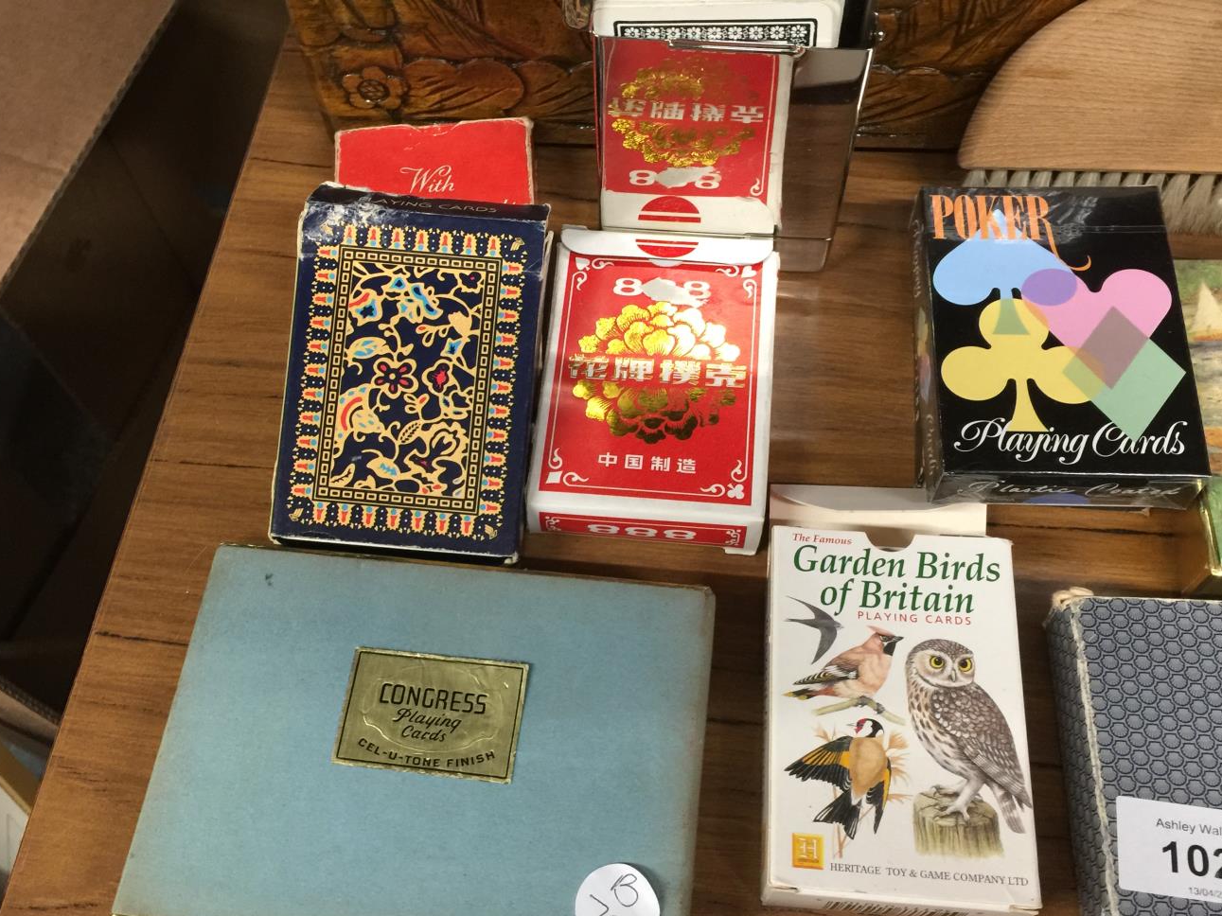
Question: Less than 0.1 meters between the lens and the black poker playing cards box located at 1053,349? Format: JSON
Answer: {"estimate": false}

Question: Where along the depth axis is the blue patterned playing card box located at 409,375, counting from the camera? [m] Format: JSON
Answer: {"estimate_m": 0.365}

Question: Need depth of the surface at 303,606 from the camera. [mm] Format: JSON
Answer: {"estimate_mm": 353}

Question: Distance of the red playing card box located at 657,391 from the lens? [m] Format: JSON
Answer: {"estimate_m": 0.365}

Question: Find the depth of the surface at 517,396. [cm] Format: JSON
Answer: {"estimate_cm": 36.1}

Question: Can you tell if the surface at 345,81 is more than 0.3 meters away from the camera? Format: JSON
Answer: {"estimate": true}

